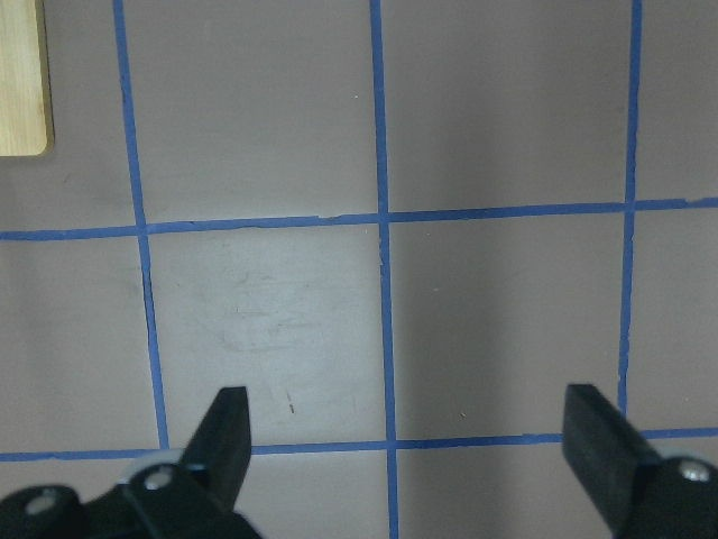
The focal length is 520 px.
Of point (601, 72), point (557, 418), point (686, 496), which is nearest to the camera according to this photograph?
point (686, 496)

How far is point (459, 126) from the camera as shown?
1.632 ft

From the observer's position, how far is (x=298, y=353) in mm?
521

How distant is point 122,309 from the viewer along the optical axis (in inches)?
20.38

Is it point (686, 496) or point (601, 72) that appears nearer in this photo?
point (686, 496)

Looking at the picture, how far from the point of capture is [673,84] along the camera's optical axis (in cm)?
50.1

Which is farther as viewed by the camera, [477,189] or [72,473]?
[72,473]

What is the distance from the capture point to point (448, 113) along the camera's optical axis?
496mm

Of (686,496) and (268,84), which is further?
(268,84)

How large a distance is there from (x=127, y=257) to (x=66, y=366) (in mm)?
129

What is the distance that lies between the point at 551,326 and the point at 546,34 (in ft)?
0.918

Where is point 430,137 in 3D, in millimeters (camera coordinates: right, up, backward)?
(64, 126, -499)

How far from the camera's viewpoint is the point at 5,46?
47.5 cm

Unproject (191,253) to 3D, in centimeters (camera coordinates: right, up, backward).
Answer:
(-17.0, 1.5, -51.2)

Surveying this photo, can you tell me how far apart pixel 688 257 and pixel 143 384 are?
22.05 inches

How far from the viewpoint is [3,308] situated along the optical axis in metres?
0.518

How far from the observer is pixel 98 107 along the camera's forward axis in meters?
0.496

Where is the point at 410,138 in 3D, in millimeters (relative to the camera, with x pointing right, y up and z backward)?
(44, 125, -499)

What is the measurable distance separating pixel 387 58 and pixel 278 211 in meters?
0.178

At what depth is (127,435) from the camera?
20.90 inches

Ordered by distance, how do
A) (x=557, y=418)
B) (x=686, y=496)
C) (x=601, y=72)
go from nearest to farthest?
(x=686, y=496) < (x=601, y=72) < (x=557, y=418)

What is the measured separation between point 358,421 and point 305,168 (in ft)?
0.847

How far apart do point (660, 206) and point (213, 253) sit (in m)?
0.440
